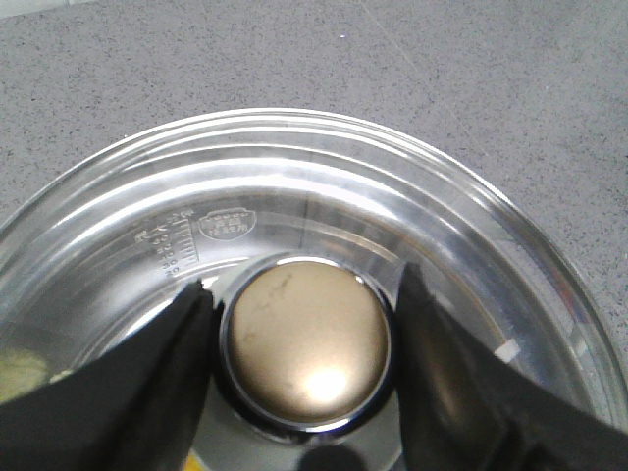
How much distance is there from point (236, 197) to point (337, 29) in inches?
13.29

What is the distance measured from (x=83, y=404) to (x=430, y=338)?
2.51 inches

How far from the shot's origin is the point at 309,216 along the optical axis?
22.7cm

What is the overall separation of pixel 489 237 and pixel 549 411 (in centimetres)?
14.1

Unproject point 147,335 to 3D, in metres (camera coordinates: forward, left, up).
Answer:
(0.089, 0.031, -0.022)

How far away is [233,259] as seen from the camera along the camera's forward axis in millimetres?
237

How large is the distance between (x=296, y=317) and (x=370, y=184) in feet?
0.391

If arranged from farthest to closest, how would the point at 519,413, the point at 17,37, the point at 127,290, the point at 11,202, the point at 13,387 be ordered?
the point at 17,37 > the point at 11,202 > the point at 127,290 > the point at 13,387 > the point at 519,413

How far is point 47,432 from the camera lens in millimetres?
61

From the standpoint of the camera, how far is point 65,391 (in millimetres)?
71

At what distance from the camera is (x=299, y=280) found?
114 mm

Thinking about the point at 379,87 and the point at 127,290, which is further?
the point at 379,87

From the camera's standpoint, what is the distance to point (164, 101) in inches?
16.52

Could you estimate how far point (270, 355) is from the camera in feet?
0.342

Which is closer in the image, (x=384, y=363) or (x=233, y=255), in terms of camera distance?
(x=384, y=363)

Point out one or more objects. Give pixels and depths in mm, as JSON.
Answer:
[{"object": "knob", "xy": [306, 339], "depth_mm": 106}]

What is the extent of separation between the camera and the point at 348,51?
18.95 inches

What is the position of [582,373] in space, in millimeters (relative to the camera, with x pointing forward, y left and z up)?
(183, -101, -60)
